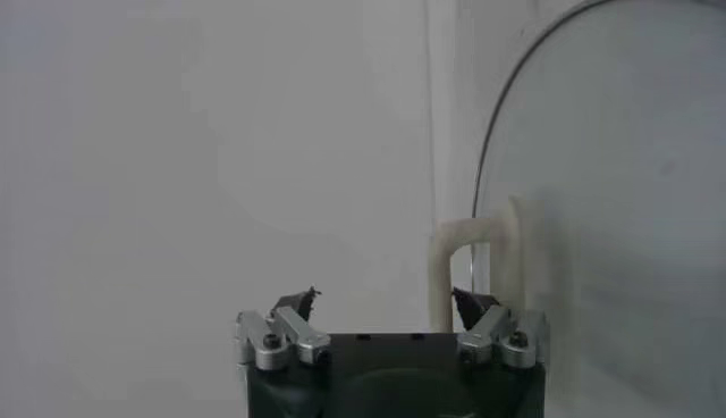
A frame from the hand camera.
estimated depth of point 91,333 = 51.1 cm
point 427,117 distance from lens = 47.4 cm
point 401,164 depth (from camera) = 53.4 cm
measured depth of point 355,194 = 53.5 cm
estimated depth of point 402,283 = 55.3 cm
camera range to point 19,233 = 49.4 cm
point 401,164 / point 19,233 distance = 52.4 cm
